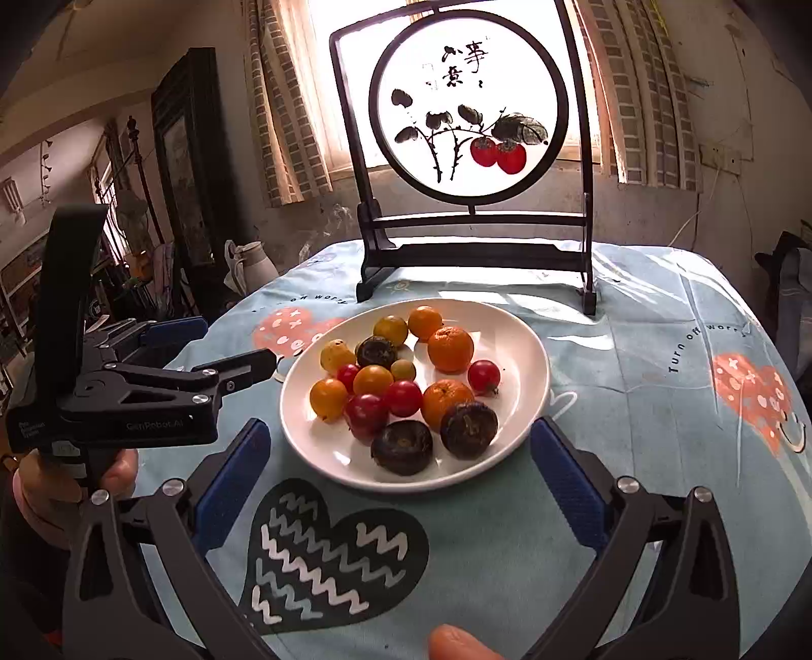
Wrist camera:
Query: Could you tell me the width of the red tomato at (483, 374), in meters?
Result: About 0.030 meters
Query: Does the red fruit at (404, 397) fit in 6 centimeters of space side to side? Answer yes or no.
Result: Yes
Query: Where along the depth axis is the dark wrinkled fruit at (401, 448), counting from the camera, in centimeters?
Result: About 21.6 centimeters
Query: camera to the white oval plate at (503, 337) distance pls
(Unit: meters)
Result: About 0.323 meters
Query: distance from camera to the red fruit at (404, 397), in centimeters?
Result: About 23.9 centimeters
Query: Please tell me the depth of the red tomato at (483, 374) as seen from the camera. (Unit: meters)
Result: About 0.267 meters
